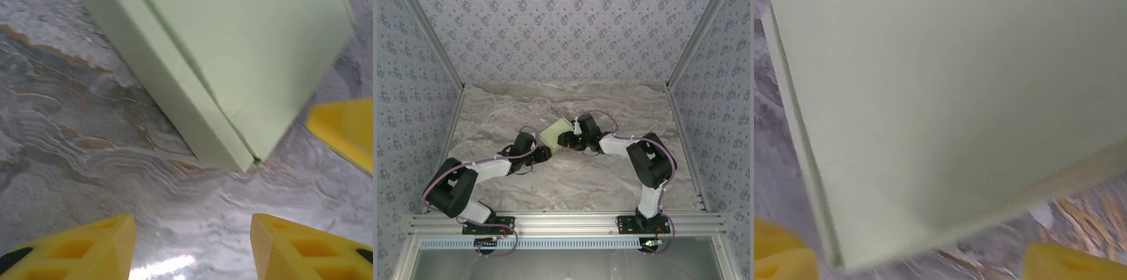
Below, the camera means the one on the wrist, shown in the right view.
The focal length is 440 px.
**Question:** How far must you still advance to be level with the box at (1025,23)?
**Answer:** 1.1 centimeters

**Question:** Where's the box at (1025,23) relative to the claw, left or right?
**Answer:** right

